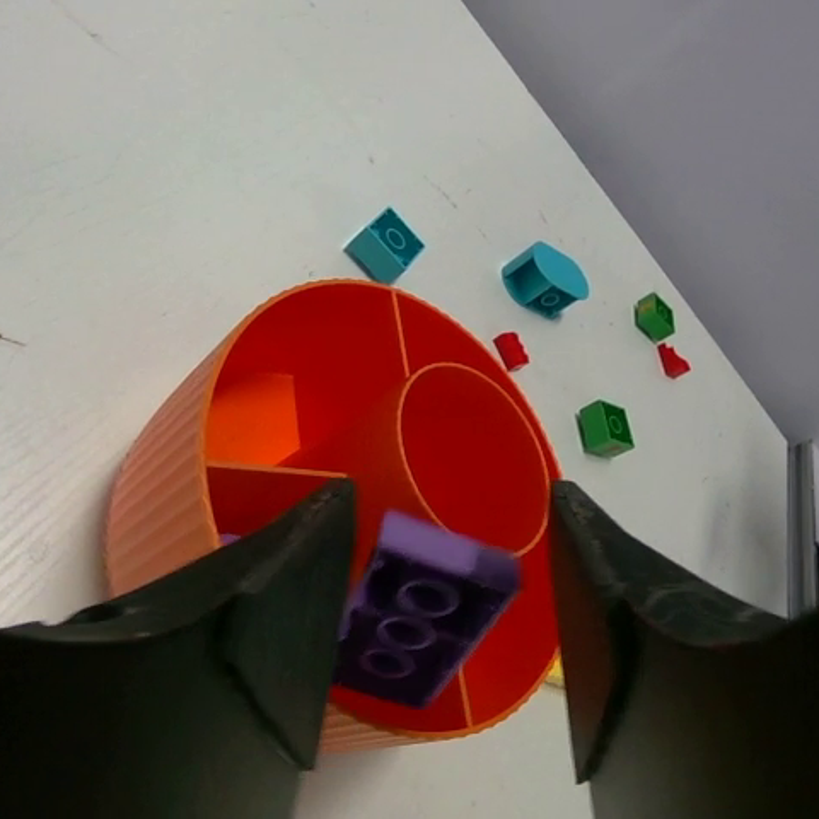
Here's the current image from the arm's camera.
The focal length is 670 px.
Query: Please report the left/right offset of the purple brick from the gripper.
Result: Left by 0.4 cm.
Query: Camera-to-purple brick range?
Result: 13.9 cm.
